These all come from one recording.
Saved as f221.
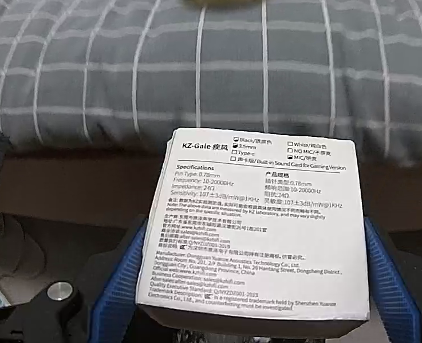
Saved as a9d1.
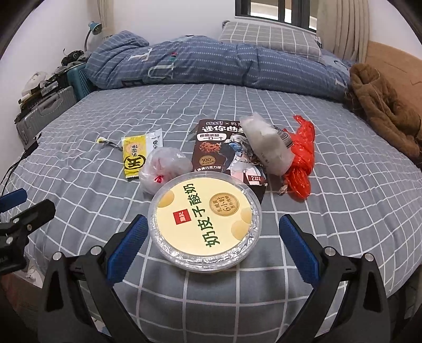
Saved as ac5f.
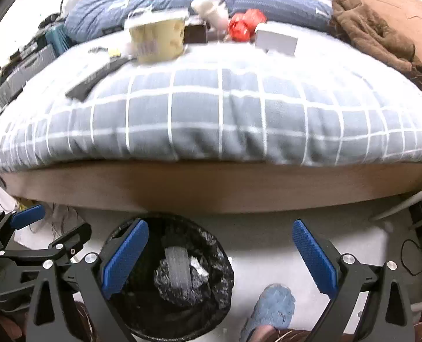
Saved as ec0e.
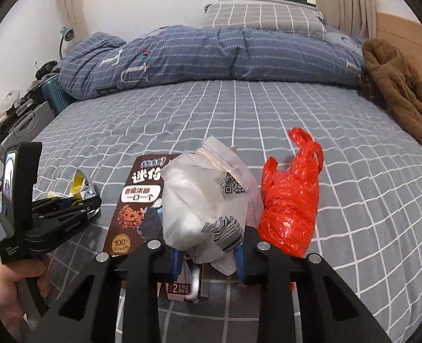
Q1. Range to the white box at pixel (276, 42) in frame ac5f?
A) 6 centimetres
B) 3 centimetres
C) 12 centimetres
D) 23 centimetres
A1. D

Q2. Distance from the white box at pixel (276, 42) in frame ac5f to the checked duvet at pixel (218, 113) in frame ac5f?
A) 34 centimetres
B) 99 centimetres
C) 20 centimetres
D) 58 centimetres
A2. C

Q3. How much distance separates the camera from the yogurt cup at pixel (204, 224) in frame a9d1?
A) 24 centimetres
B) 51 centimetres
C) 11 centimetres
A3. C

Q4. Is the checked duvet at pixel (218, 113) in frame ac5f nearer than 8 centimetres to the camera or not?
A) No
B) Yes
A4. A

